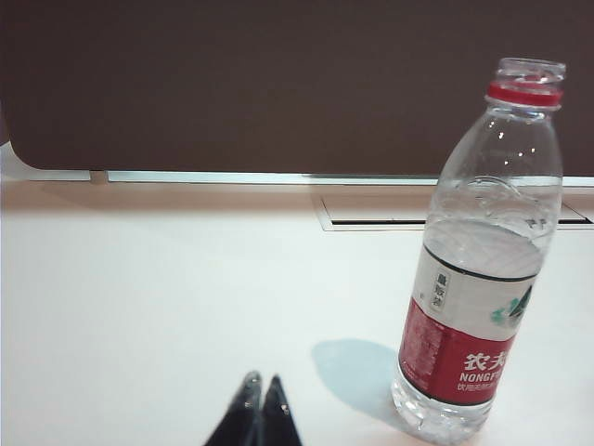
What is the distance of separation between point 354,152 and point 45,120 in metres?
0.431

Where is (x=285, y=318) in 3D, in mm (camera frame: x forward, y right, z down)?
(376, -17, 84)

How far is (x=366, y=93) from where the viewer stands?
59.9 centimetres

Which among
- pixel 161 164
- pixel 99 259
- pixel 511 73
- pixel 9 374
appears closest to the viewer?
pixel 511 73

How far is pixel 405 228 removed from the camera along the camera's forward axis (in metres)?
0.552

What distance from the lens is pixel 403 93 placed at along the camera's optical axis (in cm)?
60.5

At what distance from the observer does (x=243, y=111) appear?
59.3 centimetres

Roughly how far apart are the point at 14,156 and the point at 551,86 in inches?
30.52

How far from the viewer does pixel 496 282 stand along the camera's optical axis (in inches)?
8.48

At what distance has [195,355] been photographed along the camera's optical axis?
0.329 metres

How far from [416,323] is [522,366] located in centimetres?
15.3

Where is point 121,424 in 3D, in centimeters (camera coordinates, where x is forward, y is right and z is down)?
(27.2, -11.8, 12.8)

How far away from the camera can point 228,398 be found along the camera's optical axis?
295 mm

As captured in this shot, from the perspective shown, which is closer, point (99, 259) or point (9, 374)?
point (9, 374)

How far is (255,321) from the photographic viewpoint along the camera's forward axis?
14.55 inches

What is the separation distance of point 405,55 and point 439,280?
0.440 meters

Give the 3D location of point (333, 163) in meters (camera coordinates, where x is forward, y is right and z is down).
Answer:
(0.650, 0.045, -0.094)

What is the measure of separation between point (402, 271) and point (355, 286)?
0.063 m

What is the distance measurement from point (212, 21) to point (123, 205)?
26.1 centimetres

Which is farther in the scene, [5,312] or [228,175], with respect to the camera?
[228,175]

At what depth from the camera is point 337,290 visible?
418mm

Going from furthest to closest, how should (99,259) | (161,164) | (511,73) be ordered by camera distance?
1. (161,164)
2. (99,259)
3. (511,73)

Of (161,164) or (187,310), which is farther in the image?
(161,164)
